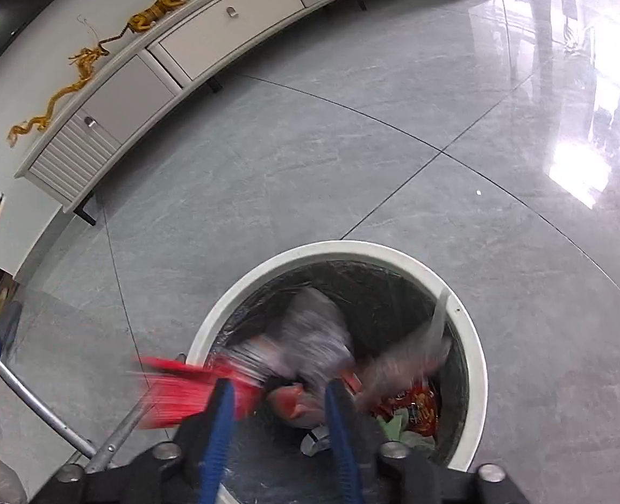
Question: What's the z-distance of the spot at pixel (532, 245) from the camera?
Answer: Around 18.8 in

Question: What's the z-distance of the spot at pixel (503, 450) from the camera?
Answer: Around 13.4 in

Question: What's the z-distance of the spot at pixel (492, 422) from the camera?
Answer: Around 14.5 in

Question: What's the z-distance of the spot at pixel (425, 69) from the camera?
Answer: Around 32.7 in

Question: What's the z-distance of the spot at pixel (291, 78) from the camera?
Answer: Around 41.4 in

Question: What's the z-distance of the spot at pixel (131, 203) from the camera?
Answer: Around 41.4 in

